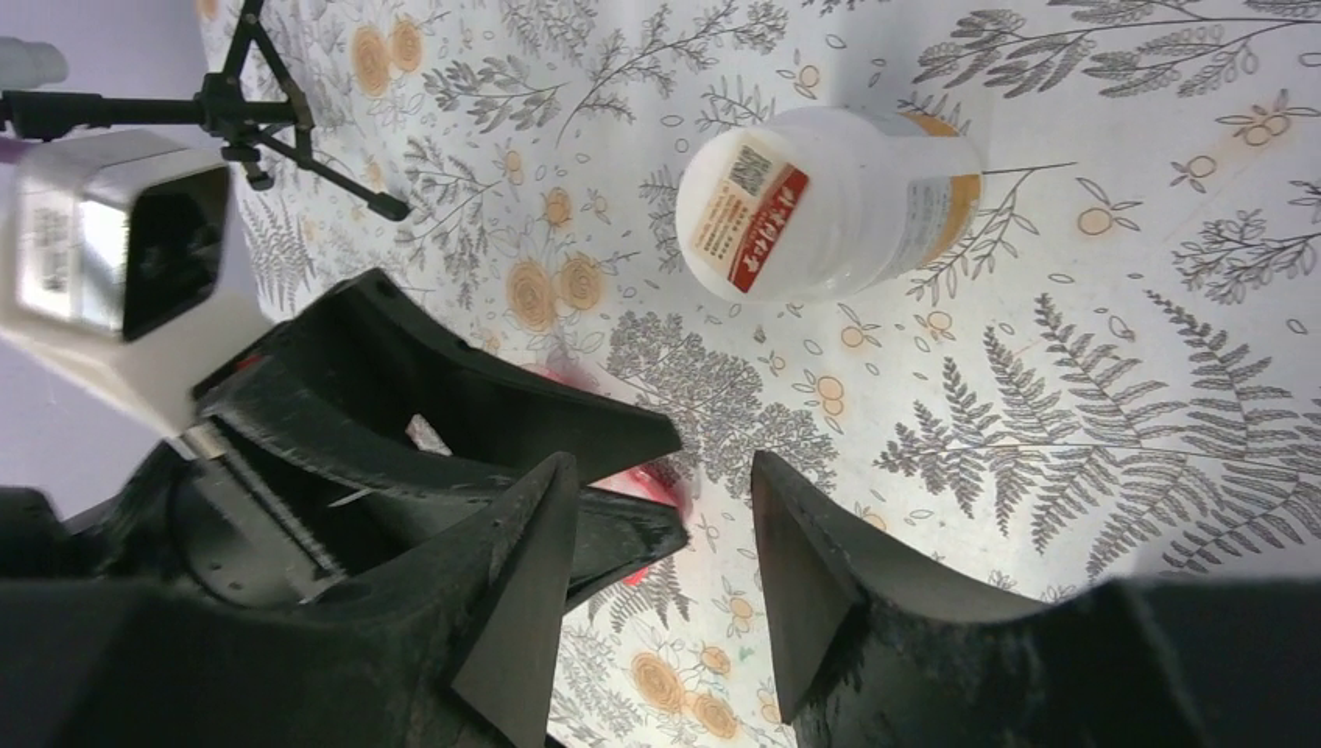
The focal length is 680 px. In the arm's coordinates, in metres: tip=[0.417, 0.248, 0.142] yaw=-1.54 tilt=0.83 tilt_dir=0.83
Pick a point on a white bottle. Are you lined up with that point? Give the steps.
White bottle: at (827, 194)
Going straight down, the gripper lands at: (893, 334)
Error right in the picture ~ 0.018 m (measured parallel to the ground, though from here the point appears left of the landing spot)
Error up in the picture ~ 0.056 m
Picture right, in the arm's axes = (cos(yaw), sin(yaw)) = (cos(-1.54), sin(-1.54)) = (0.031, -1.000)
Picture up, in the arm's axes = (-sin(yaw), cos(yaw)) = (1.000, 0.031)
Move = error right * picture right + error up * picture up = 0.018 * (0.031, -1.000) + 0.056 * (1.000, 0.031) = (0.057, -0.016) m
New position = tip + move = (0.417, 0.248) + (0.057, -0.016) = (0.474, 0.232) m
Distance to move = sqrt(0.057**2 + (-0.016)**2) = 0.059 m
Lined up (within 0.02 m)? 0.059 >= 0.02, so no
